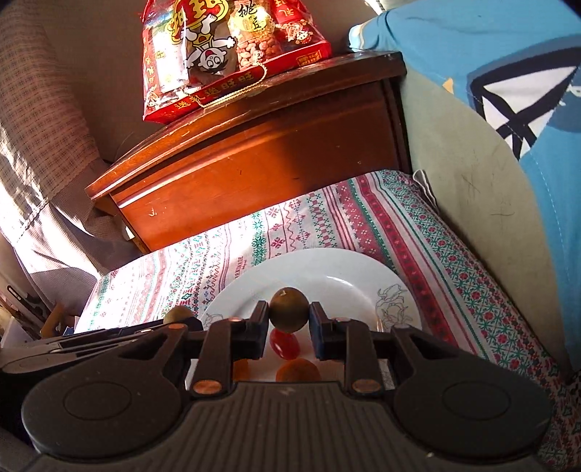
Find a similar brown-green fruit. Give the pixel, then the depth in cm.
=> (288, 313), 13.5 centimetres
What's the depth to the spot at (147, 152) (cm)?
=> 30.7 centimetres
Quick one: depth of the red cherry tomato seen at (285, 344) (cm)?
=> 20.0 centimetres
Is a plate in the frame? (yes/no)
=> yes
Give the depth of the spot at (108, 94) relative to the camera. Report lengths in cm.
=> 57.5 centimetres
